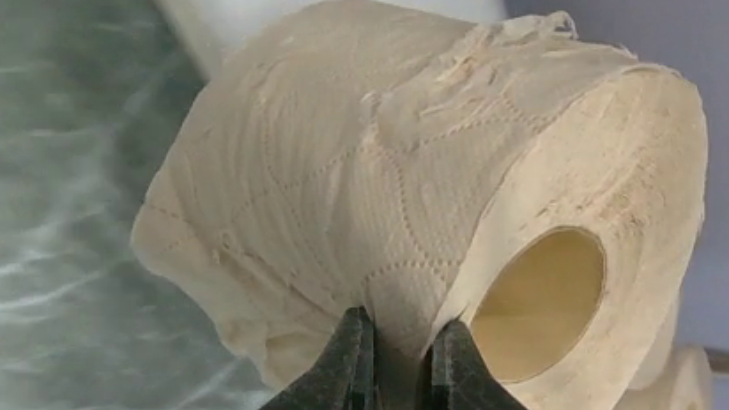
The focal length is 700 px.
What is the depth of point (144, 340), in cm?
30.6
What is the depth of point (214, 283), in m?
0.164
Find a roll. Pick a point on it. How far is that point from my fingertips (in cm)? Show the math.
Where the fingertips would meet: pixel (428, 323), depth ~ 14.9 cm
Roll: pixel (420, 168), depth ~ 13.2 cm
Ahead = object depth - fingertip depth = 13.2 - 14.9 = -1.7 cm
Right of the fingertips ~ -0.1 cm
Down from the fingertips ~ -3.1 cm
Distance = sqrt(ahead**2 + right**2 + down**2) = sqrt((-1.7)**2 + (-0.1)**2 + (-3.1)**2) = 3.5 cm
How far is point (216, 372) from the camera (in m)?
0.340
